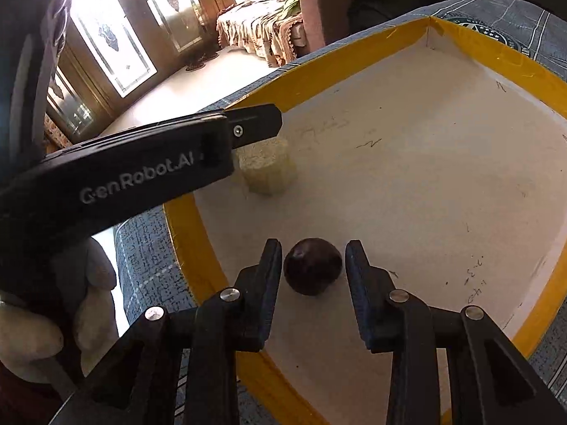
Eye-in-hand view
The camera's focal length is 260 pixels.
[request] After a quarter turn clockwise of the image, which of the dark purple fruit located at [312, 267] or the pale beige chunk lies closer to the right edge?
[reply] The pale beige chunk
[request] Trimming the picture strip by strip from its top, does the pale beige chunk survive longer than the dark purple fruit located at [312, 267]?
[reply] No
